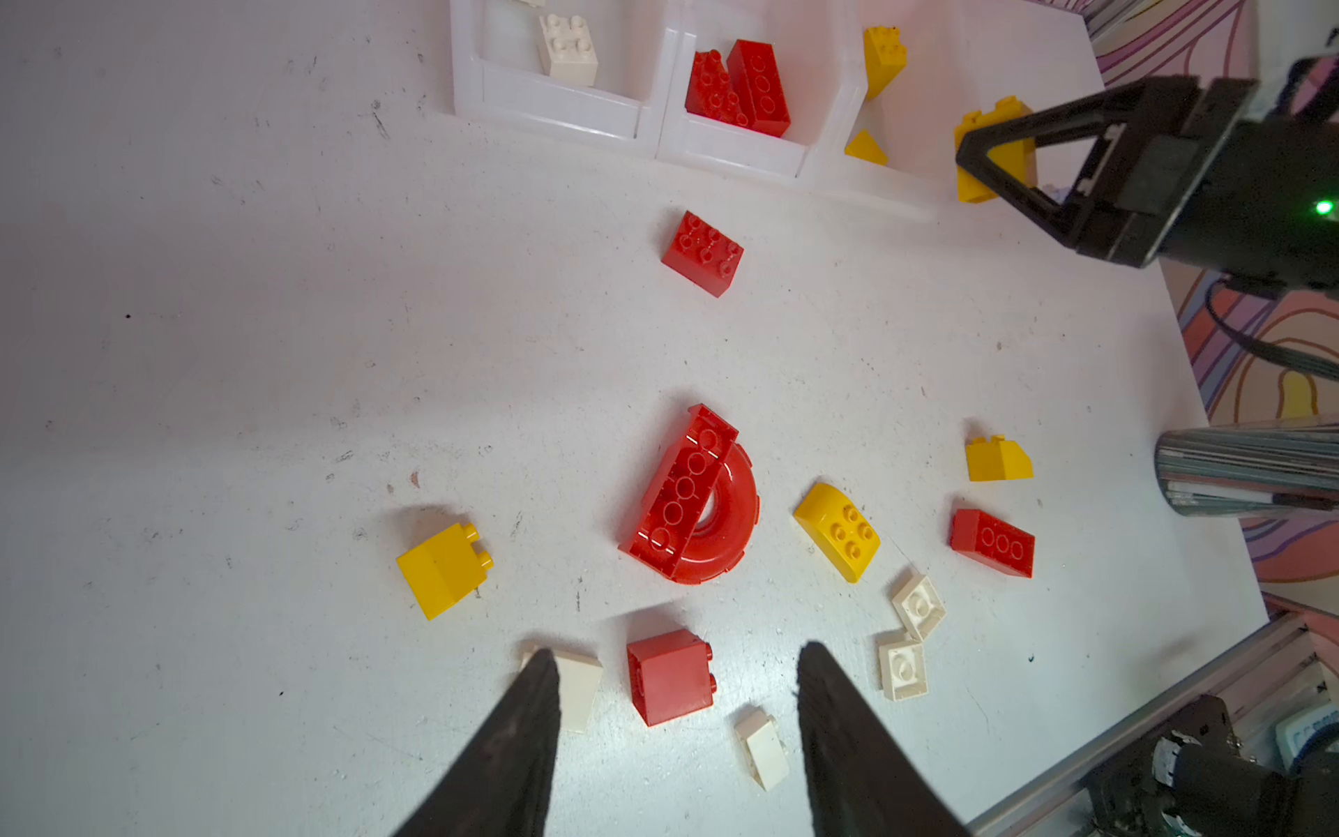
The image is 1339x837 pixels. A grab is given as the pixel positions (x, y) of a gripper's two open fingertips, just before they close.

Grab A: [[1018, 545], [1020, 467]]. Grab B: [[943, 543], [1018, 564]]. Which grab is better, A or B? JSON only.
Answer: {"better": "B", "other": "finger_hits_object"}

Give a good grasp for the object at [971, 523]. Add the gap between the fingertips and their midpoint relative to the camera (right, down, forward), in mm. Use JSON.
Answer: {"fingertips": [[978, 578], [987, 508]], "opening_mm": 53, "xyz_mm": [249, 99, 375]}

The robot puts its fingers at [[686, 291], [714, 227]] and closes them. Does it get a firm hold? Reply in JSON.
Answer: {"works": true}

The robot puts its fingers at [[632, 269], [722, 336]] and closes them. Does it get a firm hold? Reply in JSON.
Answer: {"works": false, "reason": "misses"}

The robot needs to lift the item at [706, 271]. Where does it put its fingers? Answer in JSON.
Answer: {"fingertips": [[655, 226], [743, 289]]}

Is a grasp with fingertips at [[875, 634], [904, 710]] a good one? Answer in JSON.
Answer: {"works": true}

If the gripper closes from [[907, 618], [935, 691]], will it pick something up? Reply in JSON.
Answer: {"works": false, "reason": "finger_hits_object"}

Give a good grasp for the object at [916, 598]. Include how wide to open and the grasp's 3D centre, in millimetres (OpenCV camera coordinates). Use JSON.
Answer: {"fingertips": [[868, 589], [950, 642]], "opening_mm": 83, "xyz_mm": [174, 140, 343]}

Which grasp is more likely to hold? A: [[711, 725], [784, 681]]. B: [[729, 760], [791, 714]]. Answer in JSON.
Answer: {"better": "B", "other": "slips"}

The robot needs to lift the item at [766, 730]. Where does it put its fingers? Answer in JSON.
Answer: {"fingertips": [[732, 769], [793, 721]]}

